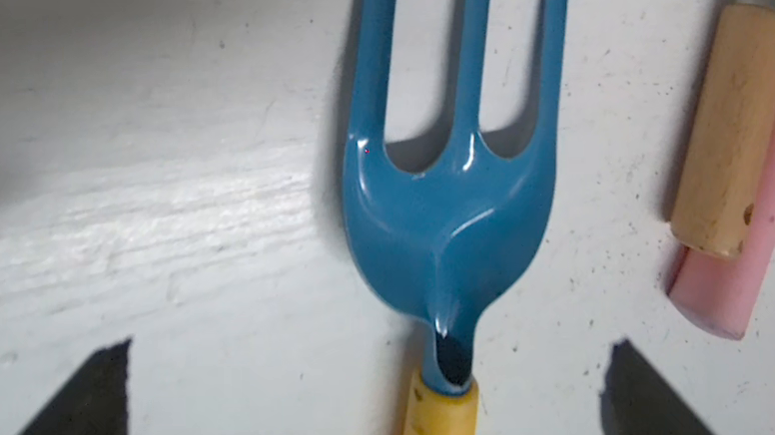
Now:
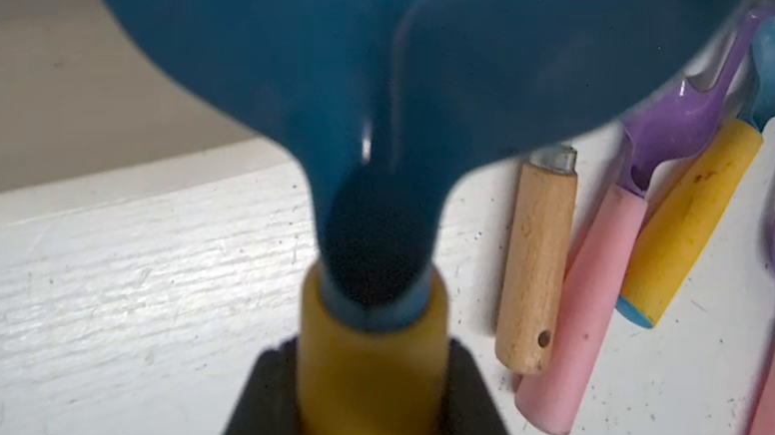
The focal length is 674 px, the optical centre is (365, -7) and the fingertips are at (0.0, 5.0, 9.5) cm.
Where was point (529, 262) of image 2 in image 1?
[741, 121]
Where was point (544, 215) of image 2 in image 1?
[762, 64]
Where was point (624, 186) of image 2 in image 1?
out of view
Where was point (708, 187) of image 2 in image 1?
out of view
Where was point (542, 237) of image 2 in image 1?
[758, 91]
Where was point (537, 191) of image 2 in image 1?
[754, 37]
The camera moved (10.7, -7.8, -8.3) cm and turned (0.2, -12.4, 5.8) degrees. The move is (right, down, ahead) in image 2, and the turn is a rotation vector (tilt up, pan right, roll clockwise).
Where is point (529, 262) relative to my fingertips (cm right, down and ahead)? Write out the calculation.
Same point in image 1: (741, 121)
Lens distortion: small
Corrected for the turn = (741, 121) rotated by (-0.2, 12.4, -5.8) degrees = (977, 92)
Shift in x = 977 - 529 = 448 px
Pixels from centre = 977 - 365 = 612 px
Depth = (focal length * move right - pixels from centre * move ahead) / shift = (674 * 10.7 - 612 * (-8.3)) / 448 = (7211.8 - (-5079.6)) / 448 = 12291.4 / 448 = 27.4 cm
Right of the camera ≈ 6.7 cm
Down from the camera ≈ 10.3 cm
Offset = (right, down, depth) - fingertips = (6.7, 10.3, 27.4) - (0.0, 5.0, 9.5) = (6.7, 5.3, 17.9) cm
Between the fingers? no
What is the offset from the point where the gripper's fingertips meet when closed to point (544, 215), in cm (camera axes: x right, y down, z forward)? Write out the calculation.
Same point in image 1: (762, 64)
Lens distortion: small
Corrected for the turn = (762, 64) rotated by (-0.2, 12.4, -5.8) degrees = (998, 23)
Shift in x = 998 - 544 = 454 px
Pixels from centre = 998 - 365 = 633 px
Depth = (focal length * move right - pixels from centre * move ahead) / shift = (674 * 10.7 - 633 * (-8.3)) / 454 = (7211.8 - (-5253.9)) / 454 = 12465.7 / 454 = 27.5 cm
Right of the camera ≈ 7.3 cm
Down from the camera ≈ 8.5 cm
Offset = (right, down, depth) - fingertips = (7.3, 8.5, 27.5) - (0.0, 5.0, 9.5) = (7.3, 3.5, 18.0) cm
Between the fingers? no
